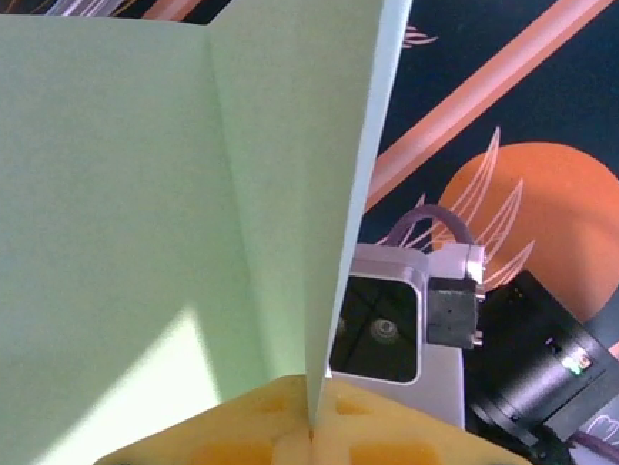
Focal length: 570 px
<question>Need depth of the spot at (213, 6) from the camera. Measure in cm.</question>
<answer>Estimated at 73.0 centimeters.</answer>
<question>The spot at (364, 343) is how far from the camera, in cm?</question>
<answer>Estimated at 20.2 centimeters.</answer>
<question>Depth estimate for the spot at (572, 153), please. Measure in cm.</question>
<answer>Somewhere near 67.6 centimeters.</answer>
